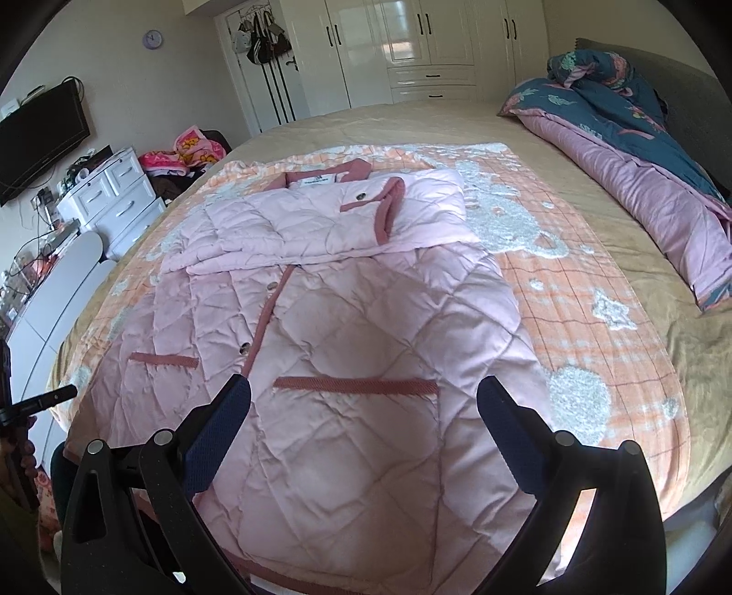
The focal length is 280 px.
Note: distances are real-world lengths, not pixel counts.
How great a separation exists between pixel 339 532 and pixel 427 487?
0.068 m

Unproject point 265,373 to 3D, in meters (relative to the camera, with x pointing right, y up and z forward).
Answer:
(-0.094, -0.069, 0.248)

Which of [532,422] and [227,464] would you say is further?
[227,464]

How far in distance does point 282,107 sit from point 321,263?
3285 mm

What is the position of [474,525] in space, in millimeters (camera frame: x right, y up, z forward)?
(68, -139, 122)

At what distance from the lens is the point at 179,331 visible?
306 mm

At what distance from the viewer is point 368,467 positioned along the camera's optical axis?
17.1 centimetres

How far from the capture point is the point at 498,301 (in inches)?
9.45

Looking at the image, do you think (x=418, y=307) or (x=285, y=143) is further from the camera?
(x=285, y=143)

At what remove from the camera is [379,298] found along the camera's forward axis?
0.289 meters

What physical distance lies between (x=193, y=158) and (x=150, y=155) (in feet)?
1.590

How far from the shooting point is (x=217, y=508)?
0.529 feet

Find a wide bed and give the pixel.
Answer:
(610, 221)

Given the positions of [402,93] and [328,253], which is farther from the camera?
[402,93]

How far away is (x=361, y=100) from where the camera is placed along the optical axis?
2.115m

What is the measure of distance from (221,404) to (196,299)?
32.6 centimetres

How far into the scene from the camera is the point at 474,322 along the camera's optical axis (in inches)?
9.05

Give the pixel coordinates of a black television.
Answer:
[37, 137]

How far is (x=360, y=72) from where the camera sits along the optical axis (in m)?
1.899
